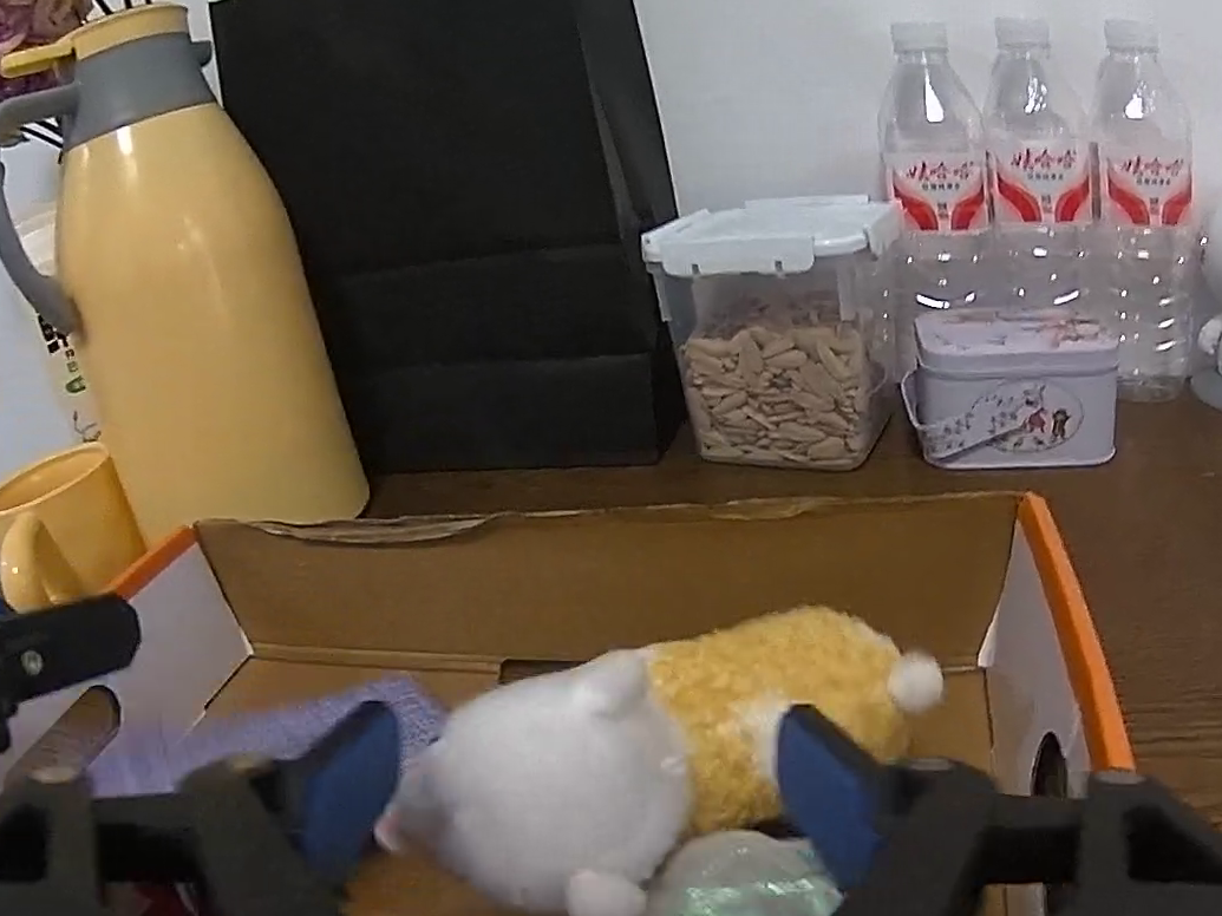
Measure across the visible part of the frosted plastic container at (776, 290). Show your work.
Real size: about 11.3 cm
Opposite edges: (671, 333), (893, 333)
Size in the image = 893 - 671 = 222 px
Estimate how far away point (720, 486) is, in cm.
44.8
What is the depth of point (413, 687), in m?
0.326
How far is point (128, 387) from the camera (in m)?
0.403
